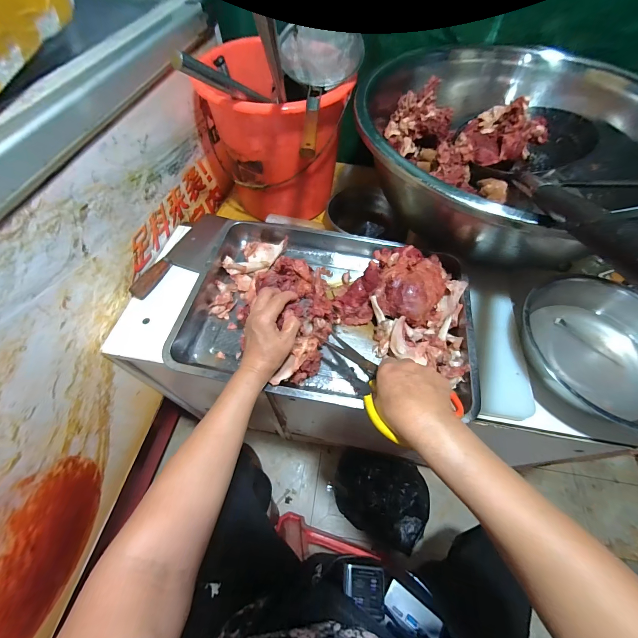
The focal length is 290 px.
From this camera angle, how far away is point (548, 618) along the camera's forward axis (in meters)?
0.22

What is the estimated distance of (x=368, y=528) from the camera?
89.3 cm

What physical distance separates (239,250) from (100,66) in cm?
37.5

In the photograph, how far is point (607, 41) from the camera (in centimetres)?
80.3

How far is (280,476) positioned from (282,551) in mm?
610

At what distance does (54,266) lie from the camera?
435 millimetres

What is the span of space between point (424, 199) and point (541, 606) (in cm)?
57.9

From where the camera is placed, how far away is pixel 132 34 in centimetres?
56.9

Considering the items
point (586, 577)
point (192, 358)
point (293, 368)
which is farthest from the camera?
point (192, 358)

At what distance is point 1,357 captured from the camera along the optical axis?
0.38 metres

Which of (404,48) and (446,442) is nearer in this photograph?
(446,442)

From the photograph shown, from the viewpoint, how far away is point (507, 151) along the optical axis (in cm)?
65.1

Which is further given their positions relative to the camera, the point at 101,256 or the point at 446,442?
the point at 101,256

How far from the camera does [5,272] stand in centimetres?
37.5

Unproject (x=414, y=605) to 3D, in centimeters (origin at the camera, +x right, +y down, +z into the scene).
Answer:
(11.9, 35.7, 35.5)

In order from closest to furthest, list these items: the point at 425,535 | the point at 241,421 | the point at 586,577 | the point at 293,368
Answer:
the point at 586,577
the point at 241,421
the point at 293,368
the point at 425,535

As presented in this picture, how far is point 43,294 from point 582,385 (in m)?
0.90

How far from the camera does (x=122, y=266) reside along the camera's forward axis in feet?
1.86

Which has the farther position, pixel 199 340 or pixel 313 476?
pixel 313 476

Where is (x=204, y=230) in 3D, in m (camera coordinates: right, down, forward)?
(-0.277, -0.214, 0.692)

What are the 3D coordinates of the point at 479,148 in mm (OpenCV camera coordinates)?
(376, -401, 672)

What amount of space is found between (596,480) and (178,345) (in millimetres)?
1521

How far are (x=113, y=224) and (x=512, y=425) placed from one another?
796 mm
